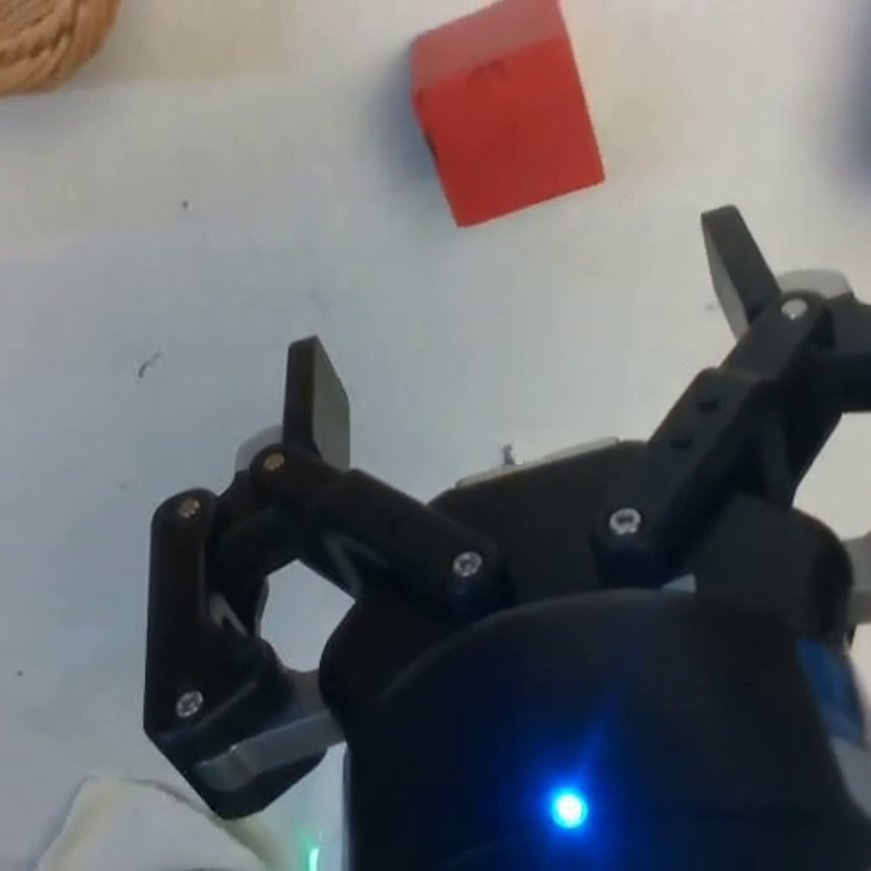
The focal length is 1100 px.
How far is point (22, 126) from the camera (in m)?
0.393
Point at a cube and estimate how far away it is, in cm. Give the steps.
Pixel: (507, 109)
Endpoints: (423, 134), (580, 82)
Size in pixels = sqrt((580 - 423)**2 + (134 - 82)**2) = 165 px
Actual size ~ 4.8 cm
Depth = focal length * actual size / size in pixels = 1100 * 4.8 / 165 = 32.0 cm
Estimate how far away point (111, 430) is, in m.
0.475
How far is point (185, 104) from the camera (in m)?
0.386
